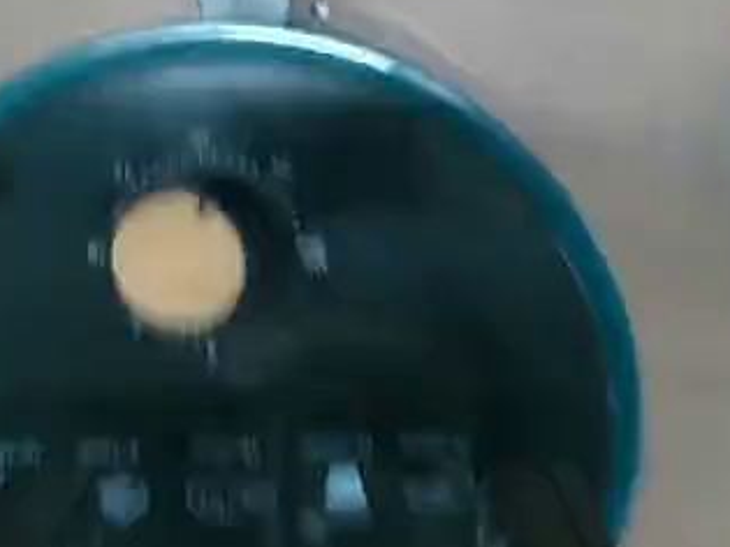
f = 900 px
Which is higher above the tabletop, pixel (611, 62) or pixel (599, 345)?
Pixel (599, 345)
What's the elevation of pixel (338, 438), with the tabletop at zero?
0.26 metres
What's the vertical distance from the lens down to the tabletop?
0.47 metres
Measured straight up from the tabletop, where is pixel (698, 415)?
0.00 metres
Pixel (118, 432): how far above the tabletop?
0.26 metres
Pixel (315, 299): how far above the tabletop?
0.26 metres
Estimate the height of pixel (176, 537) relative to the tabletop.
0.26 metres
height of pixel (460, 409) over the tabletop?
0.26 metres
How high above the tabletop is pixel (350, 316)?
0.26 metres
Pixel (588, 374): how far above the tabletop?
0.26 metres
